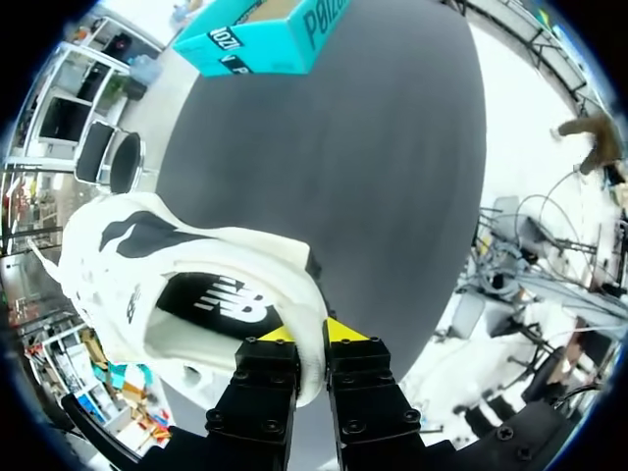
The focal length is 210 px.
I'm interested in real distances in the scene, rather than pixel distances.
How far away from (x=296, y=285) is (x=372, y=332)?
1.029 feet

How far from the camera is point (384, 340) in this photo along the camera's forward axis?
0.35 meters

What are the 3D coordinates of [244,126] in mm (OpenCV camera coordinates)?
(-139, -228, 350)

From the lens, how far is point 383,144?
319mm

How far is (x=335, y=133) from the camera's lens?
32.9 cm

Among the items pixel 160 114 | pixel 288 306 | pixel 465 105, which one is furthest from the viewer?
pixel 160 114

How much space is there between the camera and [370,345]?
0.08 meters

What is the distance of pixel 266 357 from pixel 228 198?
353 mm

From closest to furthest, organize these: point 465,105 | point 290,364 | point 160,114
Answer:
point 290,364
point 465,105
point 160,114

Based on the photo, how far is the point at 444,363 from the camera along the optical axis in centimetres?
107.8

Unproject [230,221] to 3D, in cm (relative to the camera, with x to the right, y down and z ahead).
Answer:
(-16.1, -3.7, 37.2)

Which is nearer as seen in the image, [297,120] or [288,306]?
[288,306]

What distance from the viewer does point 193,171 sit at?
37.5 cm

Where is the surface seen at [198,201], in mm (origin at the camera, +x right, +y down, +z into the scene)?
(-242, -82, 379)

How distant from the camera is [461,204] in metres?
0.31

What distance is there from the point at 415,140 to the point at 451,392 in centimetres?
189.0

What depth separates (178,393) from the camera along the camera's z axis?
19.10 inches

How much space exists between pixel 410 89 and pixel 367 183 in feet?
0.75

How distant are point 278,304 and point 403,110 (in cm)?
39.1

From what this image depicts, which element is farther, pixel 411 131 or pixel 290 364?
pixel 411 131

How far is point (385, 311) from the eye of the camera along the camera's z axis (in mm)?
345

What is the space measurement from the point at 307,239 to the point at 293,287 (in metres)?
0.26

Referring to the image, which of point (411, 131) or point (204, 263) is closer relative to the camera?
point (204, 263)
